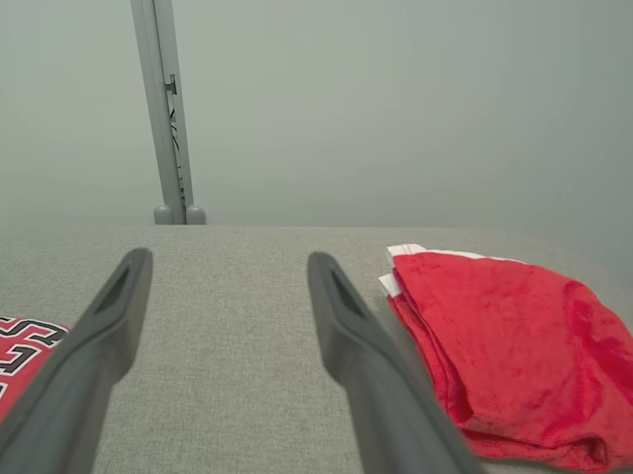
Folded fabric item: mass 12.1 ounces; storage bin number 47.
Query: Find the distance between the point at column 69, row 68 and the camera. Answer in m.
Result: 0.635 m
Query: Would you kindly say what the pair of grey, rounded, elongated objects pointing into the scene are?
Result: They appear to be the fingers of a gripper.
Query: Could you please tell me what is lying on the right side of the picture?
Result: It is a folded red cloth with some white showing at its edge.
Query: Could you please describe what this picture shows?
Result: Two grey gripper fingers reach over a grey, fabric-like surface with a folded red cloth on one side and part of a red item with white and black lettering on the other, in front of a pale wall.
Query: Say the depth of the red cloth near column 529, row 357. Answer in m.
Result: 0.286 m
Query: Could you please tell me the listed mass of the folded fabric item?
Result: 12.1 ounces
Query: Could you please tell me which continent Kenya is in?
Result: Kenya is in Africa.
